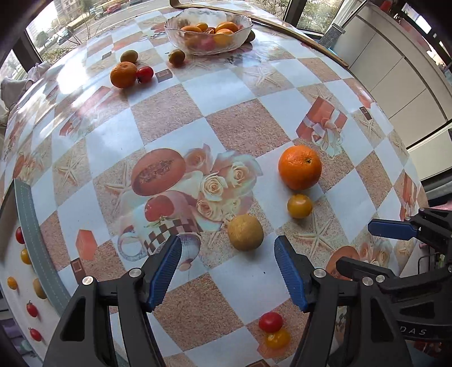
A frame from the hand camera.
Is the tan round fruit at column 245, row 232 narrow enough to fit between the fingers when they open to 10mm?
nope
Is the tan round fruit at column 245, row 232 located up or down from the red tomato at column 270, row 321, as seen in the picture?
up
